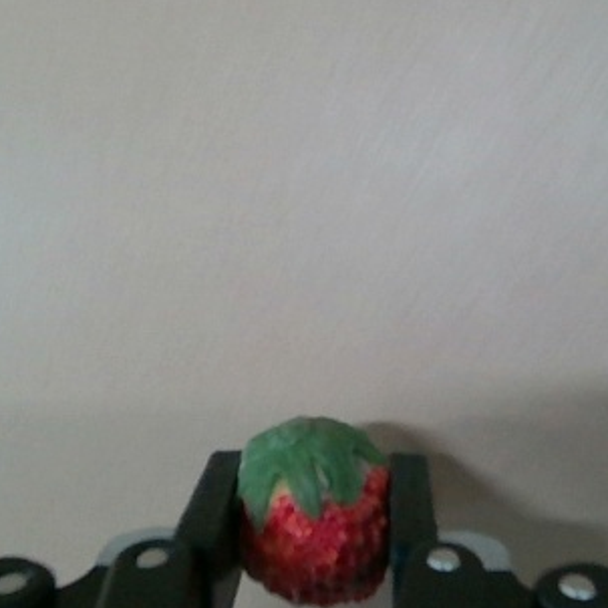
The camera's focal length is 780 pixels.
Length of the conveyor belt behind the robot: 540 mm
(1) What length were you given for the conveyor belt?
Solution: The conveyor belt is 540 mm long.
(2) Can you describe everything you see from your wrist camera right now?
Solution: A red strawberry with a green leafy cap is between my two black gripper fingers at the bottom of the view. Behind it is a plain, pale greyish surface with a soft shadow on the right. Nothing else is in sight.
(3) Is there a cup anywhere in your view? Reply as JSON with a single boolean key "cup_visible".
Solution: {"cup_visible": false}
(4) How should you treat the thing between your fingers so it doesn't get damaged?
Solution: Hold it with a light, steady grip and avoid squeezing it hard.
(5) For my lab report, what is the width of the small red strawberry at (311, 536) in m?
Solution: about 0.026 meters
